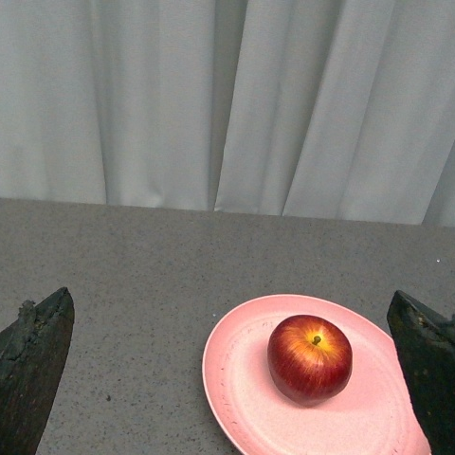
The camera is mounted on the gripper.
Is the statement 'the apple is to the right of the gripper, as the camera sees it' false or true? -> True
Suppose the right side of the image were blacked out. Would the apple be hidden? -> Yes
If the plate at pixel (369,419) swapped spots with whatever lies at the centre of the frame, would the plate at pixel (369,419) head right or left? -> Left
